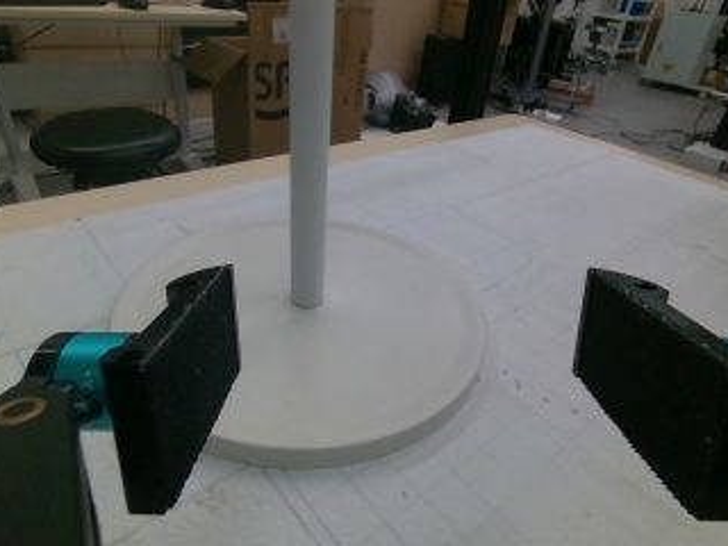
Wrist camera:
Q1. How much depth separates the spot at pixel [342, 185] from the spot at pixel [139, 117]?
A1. approximately 0.746 meters

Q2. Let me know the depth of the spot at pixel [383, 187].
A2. approximately 0.469 meters

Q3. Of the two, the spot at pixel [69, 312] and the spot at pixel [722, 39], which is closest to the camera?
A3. the spot at pixel [69, 312]

